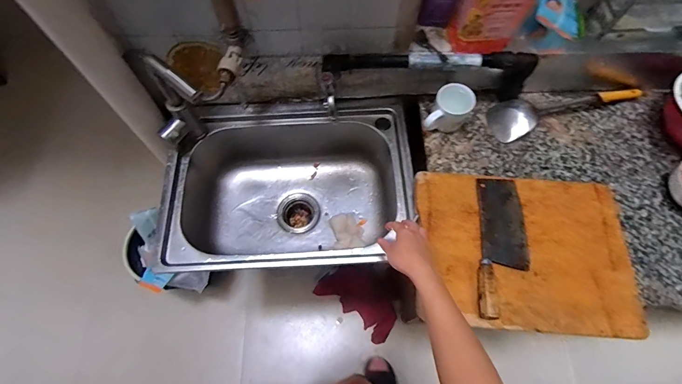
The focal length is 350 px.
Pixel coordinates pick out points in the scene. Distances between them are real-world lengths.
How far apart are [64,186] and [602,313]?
1.986 metres

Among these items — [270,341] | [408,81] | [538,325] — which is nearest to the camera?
[538,325]

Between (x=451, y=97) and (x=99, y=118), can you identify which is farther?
(x=99, y=118)

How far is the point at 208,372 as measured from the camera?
126.0cm

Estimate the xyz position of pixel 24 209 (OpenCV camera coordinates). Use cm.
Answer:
(-139.2, 7.9, 154.7)

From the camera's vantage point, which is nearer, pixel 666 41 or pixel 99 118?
pixel 666 41

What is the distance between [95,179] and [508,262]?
174.9 cm

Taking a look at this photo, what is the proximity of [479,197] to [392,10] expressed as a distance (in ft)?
1.263

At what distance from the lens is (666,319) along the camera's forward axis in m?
1.262

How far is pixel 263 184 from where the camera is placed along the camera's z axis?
93.4 centimetres

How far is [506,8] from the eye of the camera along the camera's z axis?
0.617 m

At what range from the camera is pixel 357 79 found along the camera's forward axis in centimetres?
77.4

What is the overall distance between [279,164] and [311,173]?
0.089 metres

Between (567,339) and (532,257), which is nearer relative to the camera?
(532,257)

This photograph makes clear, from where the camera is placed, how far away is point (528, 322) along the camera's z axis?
0.605 metres

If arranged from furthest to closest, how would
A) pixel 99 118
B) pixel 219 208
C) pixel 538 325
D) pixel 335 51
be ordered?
pixel 99 118 → pixel 219 208 → pixel 335 51 → pixel 538 325

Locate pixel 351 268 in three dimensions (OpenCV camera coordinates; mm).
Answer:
(42, 292, 1342)

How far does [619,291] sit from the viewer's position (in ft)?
2.054

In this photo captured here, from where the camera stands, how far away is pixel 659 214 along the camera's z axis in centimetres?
70.5

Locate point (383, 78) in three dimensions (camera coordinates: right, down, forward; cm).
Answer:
(9.3, -24.8, 76.7)

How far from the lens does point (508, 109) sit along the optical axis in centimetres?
78.2

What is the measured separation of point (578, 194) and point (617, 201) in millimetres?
101

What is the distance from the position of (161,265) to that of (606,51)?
3.309ft
